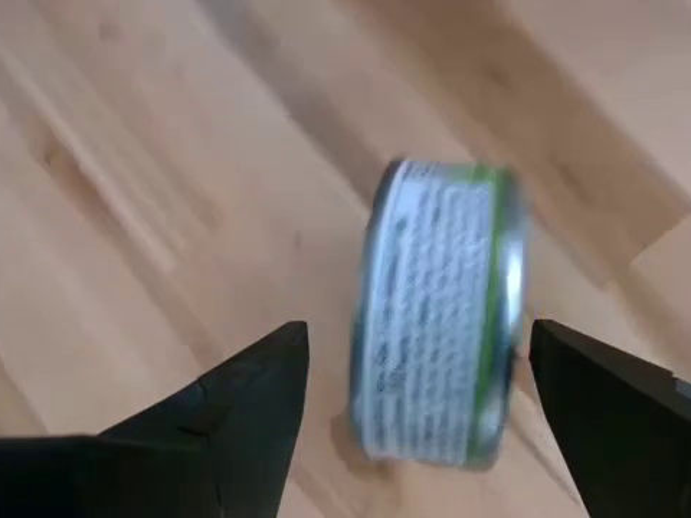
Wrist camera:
Measured from the camera, the upright tin at (438, 334) is 9 centimeters away.
The vector from pixel (422, 117) to the upright tin at (438, 334) has a length of 11 centimeters.
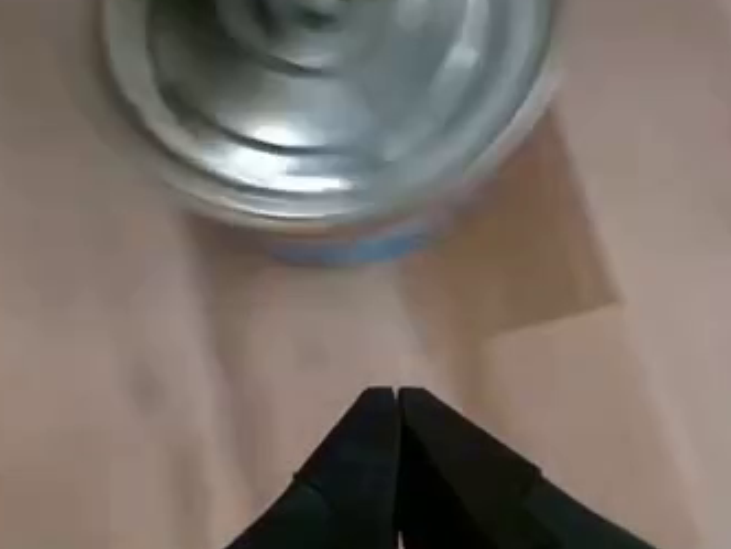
Measured from the camera, pixel (696, 382) is 15 centimeters away.
The vector from pixel (428, 347) to pixel (25, 534) has a length of 10 centimeters.
